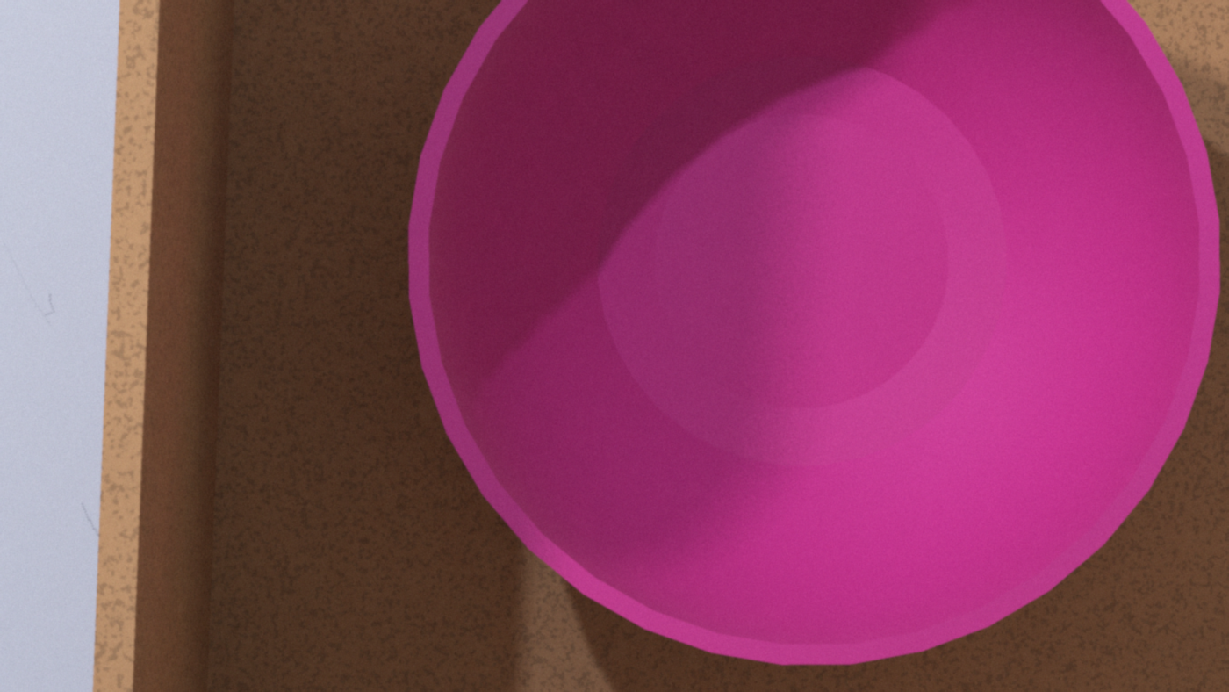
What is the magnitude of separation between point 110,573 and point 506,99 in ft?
0.397

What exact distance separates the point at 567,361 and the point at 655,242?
0.024m

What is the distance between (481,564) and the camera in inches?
28.78

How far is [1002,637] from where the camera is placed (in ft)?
2.399

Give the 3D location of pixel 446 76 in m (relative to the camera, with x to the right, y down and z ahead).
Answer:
(-0.027, -0.043, 0.730)

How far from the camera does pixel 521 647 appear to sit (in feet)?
2.399

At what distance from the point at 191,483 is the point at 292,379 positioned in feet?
0.150

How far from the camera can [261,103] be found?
2.396 feet

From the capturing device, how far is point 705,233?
726 mm

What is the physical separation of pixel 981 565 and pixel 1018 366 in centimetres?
3.9

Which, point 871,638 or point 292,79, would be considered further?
point 292,79

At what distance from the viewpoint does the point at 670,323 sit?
0.727 metres

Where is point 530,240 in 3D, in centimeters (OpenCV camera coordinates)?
(-1.3, -1.6, 71.5)

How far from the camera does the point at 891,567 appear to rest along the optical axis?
0.707 metres

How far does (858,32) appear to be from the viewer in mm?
721

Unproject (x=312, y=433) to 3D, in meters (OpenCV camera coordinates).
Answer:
(-0.048, 0.014, 0.731)

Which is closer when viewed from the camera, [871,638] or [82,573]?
[871,638]

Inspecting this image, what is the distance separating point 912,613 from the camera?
692 mm

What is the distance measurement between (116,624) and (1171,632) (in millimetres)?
194

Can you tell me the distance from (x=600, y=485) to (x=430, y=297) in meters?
0.048
